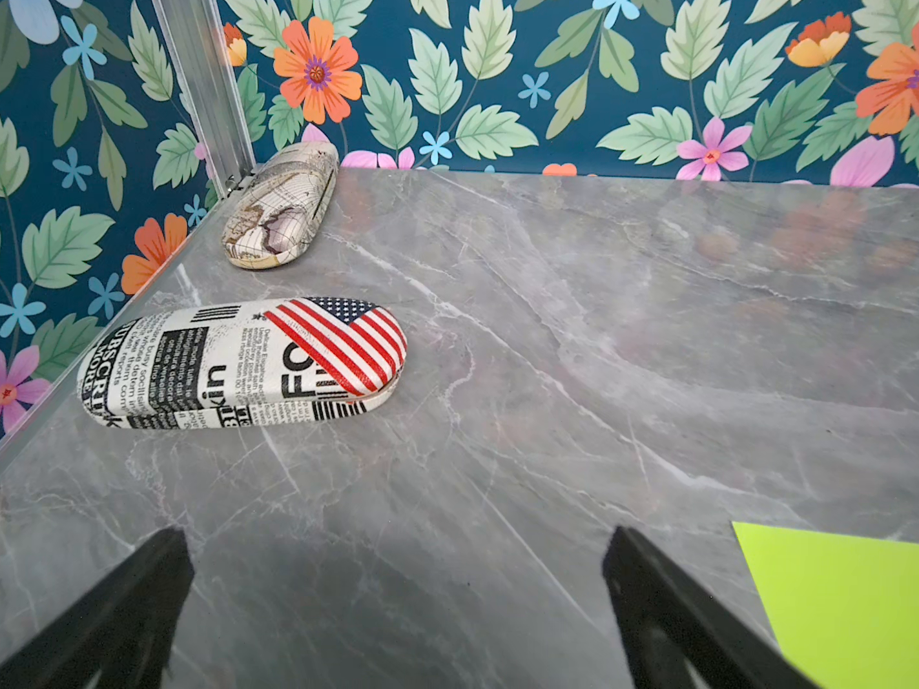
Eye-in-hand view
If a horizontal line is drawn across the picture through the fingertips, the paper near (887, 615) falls below it.
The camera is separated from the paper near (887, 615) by 0.160 meters.
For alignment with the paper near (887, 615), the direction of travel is right.
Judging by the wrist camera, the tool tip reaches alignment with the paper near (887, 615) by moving down.
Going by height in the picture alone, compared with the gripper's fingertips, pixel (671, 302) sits higher.
